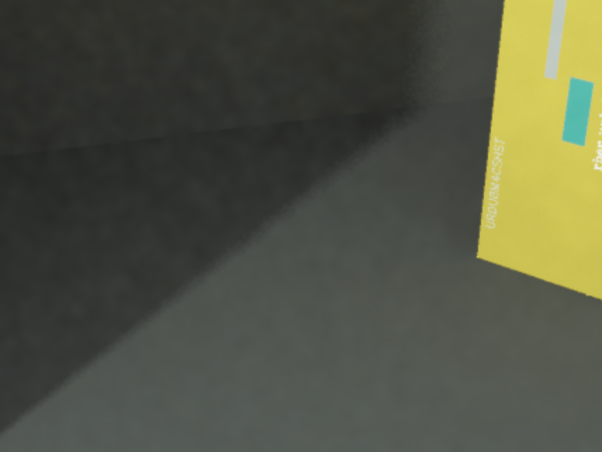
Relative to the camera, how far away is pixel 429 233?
416mm

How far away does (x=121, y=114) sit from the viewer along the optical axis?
459 millimetres

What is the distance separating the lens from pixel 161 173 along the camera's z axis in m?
0.445

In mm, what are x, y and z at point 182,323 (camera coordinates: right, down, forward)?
(-36, 29, 371)

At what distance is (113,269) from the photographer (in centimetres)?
39.4

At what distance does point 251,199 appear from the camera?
0.432 meters

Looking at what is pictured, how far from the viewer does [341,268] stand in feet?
1.303

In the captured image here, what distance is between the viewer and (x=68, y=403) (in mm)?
339

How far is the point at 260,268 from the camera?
0.396m

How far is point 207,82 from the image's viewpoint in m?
0.462
